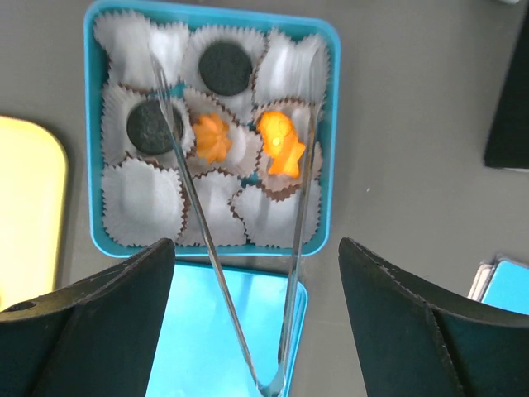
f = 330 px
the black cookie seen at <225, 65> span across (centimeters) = 4.6
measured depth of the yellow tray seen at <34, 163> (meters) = 0.274
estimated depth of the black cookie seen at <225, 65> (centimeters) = 27.1
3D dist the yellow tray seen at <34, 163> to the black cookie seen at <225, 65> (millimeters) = 183
